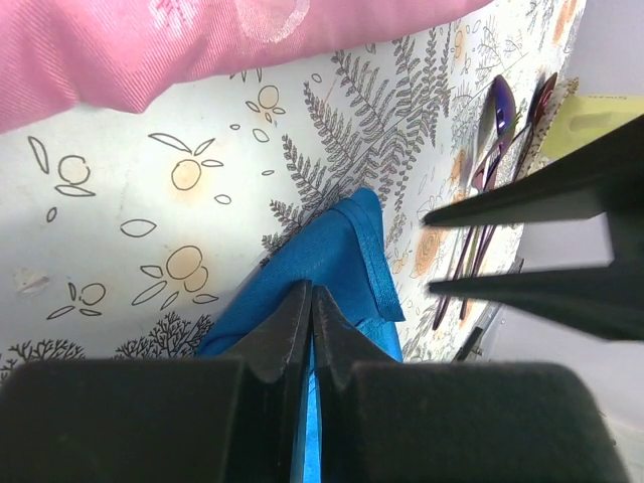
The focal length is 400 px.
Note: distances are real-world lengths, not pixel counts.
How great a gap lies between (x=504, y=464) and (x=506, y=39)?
30.2cm

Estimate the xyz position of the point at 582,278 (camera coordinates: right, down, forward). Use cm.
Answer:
(8.3, 1.0, 12.1)

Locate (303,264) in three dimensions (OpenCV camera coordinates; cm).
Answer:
(-0.4, 0.7, 13.9)

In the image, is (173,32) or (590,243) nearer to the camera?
(173,32)

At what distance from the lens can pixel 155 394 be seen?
31mm

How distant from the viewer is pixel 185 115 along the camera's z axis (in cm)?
9.4

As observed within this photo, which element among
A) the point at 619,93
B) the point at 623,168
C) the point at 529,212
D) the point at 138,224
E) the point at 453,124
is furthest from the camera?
the point at 619,93

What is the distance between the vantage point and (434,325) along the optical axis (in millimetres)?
345

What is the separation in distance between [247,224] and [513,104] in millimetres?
239

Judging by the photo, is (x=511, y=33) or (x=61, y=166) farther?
(x=511, y=33)

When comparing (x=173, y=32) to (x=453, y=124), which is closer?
(x=173, y=32)

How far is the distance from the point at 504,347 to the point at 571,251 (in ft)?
0.83

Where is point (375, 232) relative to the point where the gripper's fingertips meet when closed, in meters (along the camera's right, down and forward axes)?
(0.026, -0.023, 0.007)

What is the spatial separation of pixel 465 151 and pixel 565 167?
0.14 meters

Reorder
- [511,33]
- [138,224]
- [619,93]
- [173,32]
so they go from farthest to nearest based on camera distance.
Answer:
[619,93]
[511,33]
[138,224]
[173,32]

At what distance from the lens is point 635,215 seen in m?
0.15

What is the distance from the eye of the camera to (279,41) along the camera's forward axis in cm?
9.6

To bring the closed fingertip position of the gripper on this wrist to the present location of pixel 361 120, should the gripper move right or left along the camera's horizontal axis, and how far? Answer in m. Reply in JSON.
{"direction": "right", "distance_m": 0.020}

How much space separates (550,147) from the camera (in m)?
0.43

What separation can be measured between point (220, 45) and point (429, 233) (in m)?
0.20

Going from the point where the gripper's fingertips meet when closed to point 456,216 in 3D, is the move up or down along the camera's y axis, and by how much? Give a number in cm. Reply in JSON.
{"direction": "up", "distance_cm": 2.9}

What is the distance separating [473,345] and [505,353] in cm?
31.0

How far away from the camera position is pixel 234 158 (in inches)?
4.33

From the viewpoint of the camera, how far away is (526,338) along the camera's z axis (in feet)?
2.42

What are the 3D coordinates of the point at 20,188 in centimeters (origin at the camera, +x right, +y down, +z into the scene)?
(-5.4, -1.0, 7.2)

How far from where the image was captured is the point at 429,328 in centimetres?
33.7

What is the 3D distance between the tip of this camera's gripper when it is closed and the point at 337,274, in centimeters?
1.3
